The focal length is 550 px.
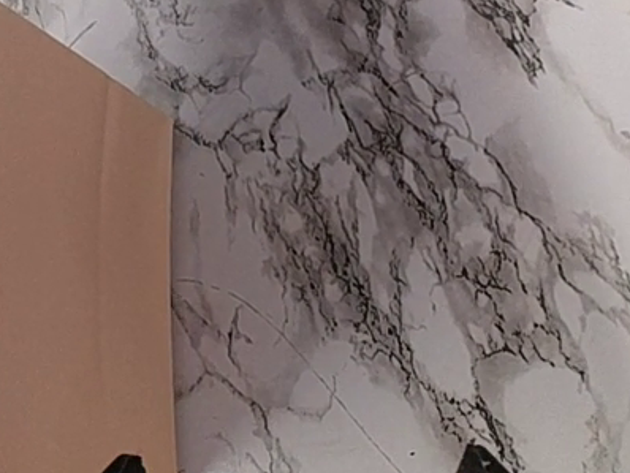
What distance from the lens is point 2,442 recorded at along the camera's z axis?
0.152 m

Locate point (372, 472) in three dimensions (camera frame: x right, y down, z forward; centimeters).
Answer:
(2.8, 11.4, 24.7)

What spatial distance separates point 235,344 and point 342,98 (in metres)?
0.140

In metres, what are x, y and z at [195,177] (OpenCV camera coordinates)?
(-0.066, -0.032, 0.296)

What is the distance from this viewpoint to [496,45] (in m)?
0.270

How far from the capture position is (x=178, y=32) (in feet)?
1.042

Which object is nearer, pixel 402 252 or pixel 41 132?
pixel 41 132

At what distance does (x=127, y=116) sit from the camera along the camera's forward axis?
0.786 ft

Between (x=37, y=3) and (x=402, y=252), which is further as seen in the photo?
(x=37, y=3)

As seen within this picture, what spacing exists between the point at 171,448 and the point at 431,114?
0.219 meters

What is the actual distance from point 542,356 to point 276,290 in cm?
13.5

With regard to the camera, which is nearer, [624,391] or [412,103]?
[624,391]

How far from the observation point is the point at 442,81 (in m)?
0.274

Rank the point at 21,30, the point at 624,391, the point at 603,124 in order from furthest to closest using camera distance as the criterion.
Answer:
the point at 603,124 → the point at 624,391 → the point at 21,30

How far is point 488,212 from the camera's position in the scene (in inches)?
10.12

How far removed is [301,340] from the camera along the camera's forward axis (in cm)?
26.7

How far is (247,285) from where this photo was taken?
27.8 cm

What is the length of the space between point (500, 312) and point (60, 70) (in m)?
0.219

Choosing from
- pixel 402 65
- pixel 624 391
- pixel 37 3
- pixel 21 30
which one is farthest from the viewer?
pixel 37 3

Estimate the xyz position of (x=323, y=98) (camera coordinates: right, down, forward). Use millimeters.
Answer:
(5, -74, 287)

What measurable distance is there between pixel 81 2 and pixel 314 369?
29.9cm

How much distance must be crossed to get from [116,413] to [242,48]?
21.1cm

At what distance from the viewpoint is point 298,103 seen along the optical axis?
29.0cm
